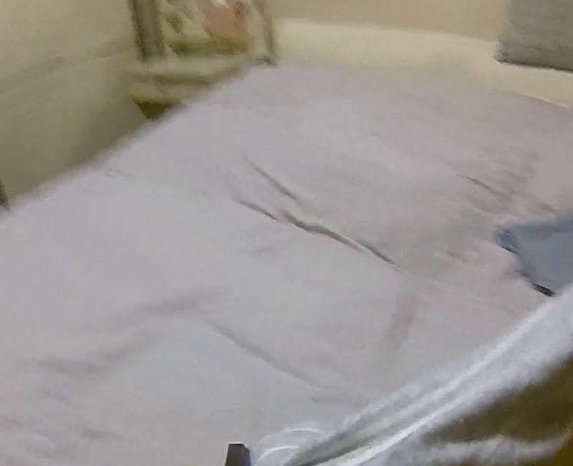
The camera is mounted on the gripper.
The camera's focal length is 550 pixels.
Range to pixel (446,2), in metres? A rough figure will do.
Depth: 1.49 metres.
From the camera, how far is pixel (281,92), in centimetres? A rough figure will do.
146 centimetres.
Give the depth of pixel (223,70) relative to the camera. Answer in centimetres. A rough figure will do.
Close to 185 centimetres.
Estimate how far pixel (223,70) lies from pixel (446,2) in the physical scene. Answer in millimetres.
Best guess: 774 millimetres.
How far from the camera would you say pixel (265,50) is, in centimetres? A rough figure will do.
Roughly 189 centimetres.
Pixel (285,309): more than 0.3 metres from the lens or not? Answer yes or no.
yes
